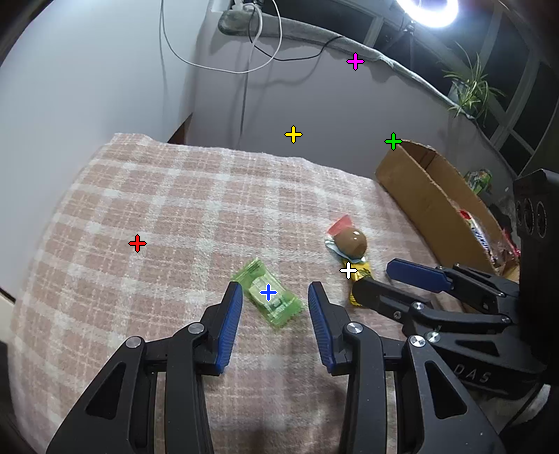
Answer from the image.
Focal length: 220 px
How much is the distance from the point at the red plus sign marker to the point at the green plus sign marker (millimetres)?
about 738 mm

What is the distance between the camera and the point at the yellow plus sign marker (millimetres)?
about 600 mm

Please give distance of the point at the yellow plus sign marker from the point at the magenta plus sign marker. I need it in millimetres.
about 296 mm

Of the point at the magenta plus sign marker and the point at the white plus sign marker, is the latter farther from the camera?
no

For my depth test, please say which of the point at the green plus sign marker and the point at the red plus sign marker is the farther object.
the point at the green plus sign marker

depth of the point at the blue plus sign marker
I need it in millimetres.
about 136 mm

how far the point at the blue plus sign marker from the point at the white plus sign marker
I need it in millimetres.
about 67 mm

